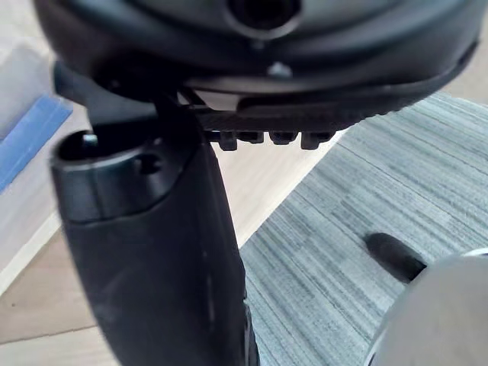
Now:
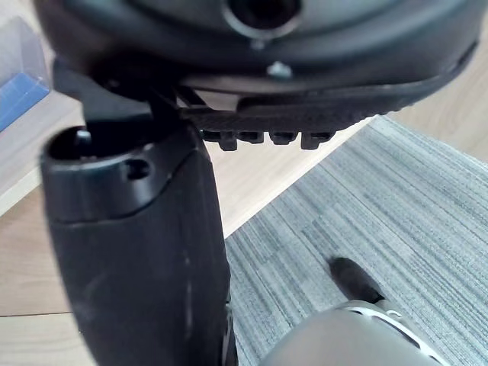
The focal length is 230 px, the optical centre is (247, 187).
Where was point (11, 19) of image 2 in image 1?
[16, 45]
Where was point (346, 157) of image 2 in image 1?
[364, 131]
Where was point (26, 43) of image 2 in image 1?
[38, 67]
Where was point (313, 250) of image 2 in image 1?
[346, 230]
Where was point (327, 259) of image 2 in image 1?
[362, 237]
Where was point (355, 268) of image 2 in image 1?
[393, 242]
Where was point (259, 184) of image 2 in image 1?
[281, 173]
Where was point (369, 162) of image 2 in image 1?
[390, 133]
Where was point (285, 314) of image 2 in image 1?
[328, 296]
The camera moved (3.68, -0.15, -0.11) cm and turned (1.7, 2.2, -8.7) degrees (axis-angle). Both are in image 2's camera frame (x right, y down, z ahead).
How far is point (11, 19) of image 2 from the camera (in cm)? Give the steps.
In image 1: (16, 45)
Lens distortion: too large to triangulate
Depth by eye: about 37.3 cm
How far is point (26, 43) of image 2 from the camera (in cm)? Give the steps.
In image 1: (38, 67)
Lens distortion: too large to triangulate
Depth by eye: about 35.6 cm
